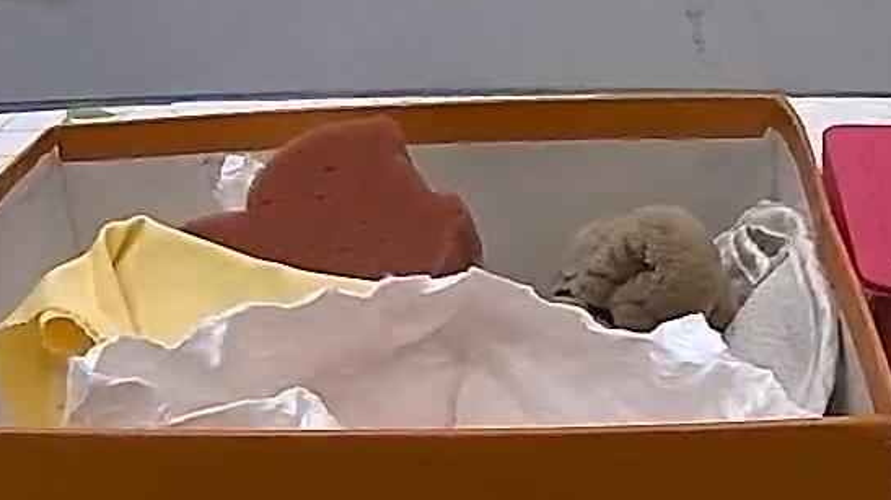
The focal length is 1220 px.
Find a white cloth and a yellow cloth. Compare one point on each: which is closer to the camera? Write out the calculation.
White cloth: at (474, 347), depth ≈ 32.1 cm
Yellow cloth: at (158, 282), depth ≈ 35.5 cm
Compare the depths: 32.1 < 35.5
Answer: white cloth
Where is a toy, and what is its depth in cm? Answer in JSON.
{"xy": [647, 267], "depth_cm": 37.6}
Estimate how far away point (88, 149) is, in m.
0.45
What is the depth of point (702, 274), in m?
0.37
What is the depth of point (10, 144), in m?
0.77
